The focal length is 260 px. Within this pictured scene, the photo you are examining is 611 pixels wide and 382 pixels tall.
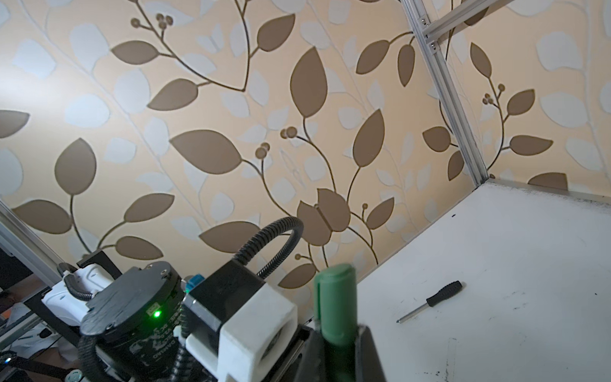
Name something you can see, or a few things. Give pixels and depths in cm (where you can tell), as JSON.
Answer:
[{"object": "black-handled screwdriver", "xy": [430, 301], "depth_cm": 47.6}, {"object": "dark green pen cap", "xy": [336, 304]}]

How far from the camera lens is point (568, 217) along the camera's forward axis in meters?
0.438

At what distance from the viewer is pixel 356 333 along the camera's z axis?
8.3 centimetres

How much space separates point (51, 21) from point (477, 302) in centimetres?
95.3

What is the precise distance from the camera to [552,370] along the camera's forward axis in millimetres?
289

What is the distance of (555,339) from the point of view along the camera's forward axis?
1.018 feet

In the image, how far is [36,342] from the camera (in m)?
0.799

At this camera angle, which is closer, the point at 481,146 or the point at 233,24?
the point at 233,24

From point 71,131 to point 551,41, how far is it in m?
0.952

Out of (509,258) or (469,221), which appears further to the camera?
(469,221)

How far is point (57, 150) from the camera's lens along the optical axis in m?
0.618

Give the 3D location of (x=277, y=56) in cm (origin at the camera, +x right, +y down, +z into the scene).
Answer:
(-6.2, -30.2, 63.7)

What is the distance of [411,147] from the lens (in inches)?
28.25

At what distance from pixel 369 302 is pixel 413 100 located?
0.522 m

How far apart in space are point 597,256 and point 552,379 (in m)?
0.216

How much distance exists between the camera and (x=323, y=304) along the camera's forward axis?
0.082 metres

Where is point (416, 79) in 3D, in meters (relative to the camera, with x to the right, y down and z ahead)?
(0.315, -0.292, 0.689)

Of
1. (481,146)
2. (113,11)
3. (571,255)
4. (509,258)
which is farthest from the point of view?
(481,146)
